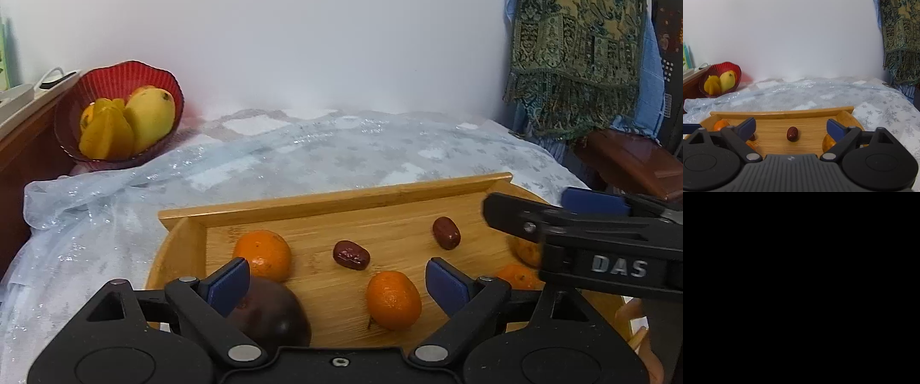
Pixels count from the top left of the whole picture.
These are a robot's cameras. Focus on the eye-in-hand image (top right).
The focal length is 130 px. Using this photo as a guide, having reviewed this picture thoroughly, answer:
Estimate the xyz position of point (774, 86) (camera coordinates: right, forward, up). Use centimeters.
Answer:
(-10.1, 49.0, 3.9)

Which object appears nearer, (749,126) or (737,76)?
(749,126)

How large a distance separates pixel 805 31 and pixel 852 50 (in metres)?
0.230

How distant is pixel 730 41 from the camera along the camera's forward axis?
0.554 metres

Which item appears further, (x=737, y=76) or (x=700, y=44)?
(x=700, y=44)

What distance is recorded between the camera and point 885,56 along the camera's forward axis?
0.480m

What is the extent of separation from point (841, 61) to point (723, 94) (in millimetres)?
533

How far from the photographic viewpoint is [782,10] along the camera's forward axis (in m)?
0.481

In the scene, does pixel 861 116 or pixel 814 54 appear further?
pixel 814 54

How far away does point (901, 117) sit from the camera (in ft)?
0.851

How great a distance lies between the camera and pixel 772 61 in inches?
23.60

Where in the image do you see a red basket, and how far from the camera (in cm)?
(726, 67), 55.2 cm

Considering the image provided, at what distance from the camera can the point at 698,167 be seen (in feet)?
0.121

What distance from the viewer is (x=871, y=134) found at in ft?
0.269

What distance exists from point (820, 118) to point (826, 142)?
0.102m

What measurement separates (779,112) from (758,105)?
116 mm

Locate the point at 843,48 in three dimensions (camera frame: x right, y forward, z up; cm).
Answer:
(19.5, 54.9, 21.3)

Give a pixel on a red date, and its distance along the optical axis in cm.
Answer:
[792, 134], 22.7 cm

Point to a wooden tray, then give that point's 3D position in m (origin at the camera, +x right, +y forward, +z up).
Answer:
(783, 114), at (-0.041, 0.286, -0.042)

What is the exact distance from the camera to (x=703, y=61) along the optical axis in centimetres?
60.9
